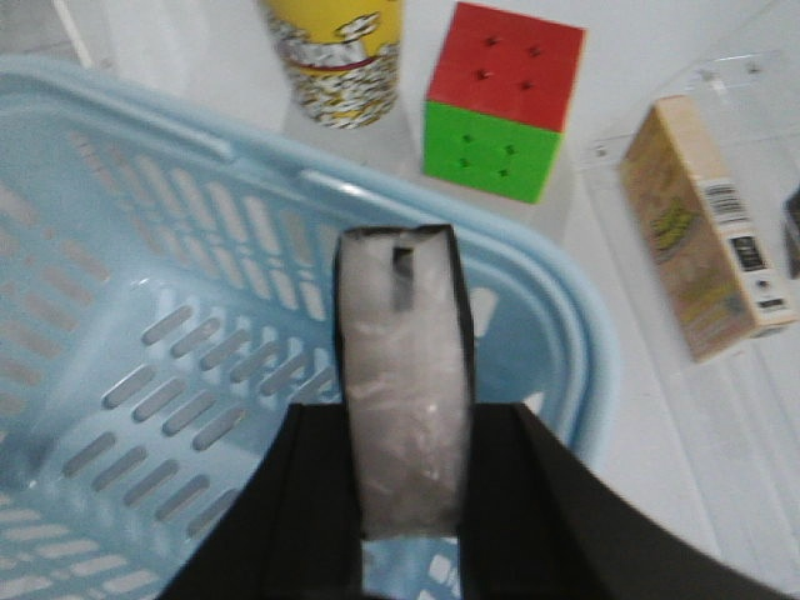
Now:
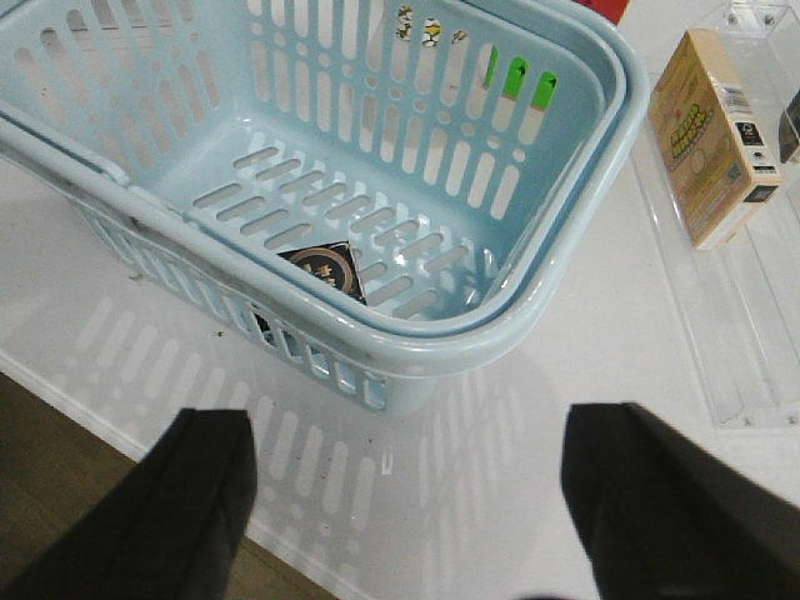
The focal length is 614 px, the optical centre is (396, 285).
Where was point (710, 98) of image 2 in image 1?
[694, 201]
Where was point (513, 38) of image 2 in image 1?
hidden
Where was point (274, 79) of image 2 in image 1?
[167, 241]
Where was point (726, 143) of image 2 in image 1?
[721, 264]
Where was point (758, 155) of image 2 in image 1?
[762, 285]
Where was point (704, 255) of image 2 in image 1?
[707, 368]
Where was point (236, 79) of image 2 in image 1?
[123, 246]
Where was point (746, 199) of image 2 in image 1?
[754, 336]
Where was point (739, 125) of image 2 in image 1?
[734, 242]
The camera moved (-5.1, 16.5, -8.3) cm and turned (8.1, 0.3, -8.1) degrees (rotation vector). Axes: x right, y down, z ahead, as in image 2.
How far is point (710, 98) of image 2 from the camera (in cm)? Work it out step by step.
Match in image 1: (694, 201)
Lens distortion: small
Corrected for the turn = (694, 201) rotated by (-8.1, -0.3, 8.1) degrees = (691, 330)
Shift in y = 330 - 98 = 232 px
Pixels from centre = 330 - 285 = 45 px
Depth = (focal length × move down - pixels from centre × move ahead) / shift = (614 × 16.5 - 45 × (-8.3)) / 232 = (10131 - (-373.5)) / 232 = 10504.5 / 232 = 45.3 cm
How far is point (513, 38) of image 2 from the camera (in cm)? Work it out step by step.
Match in image 1: hidden, so can't triangulate
Depth by eye ≈ 34.5 cm
